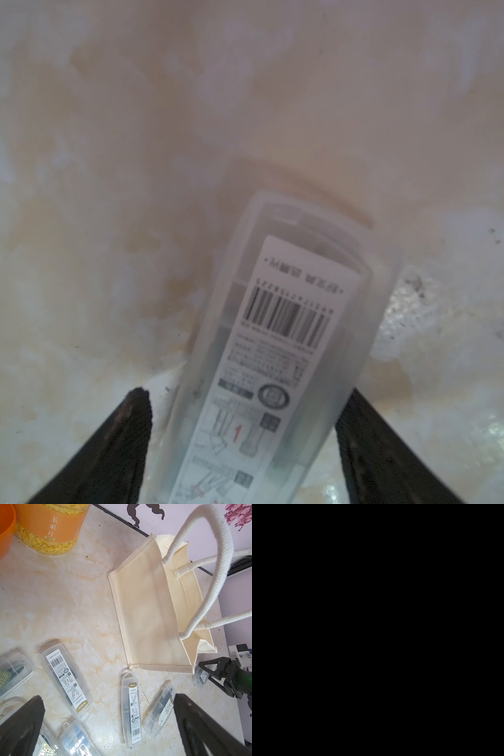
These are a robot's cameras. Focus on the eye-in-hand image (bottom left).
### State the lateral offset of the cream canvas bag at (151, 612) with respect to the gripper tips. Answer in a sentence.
With respect to the gripper tips, the lateral displacement of the cream canvas bag at (151, 612) is 0.08 m to the right.

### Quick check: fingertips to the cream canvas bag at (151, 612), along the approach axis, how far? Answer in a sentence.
For the fingertips to be even with the cream canvas bag at (151, 612), the arm must advance 0.19 m.

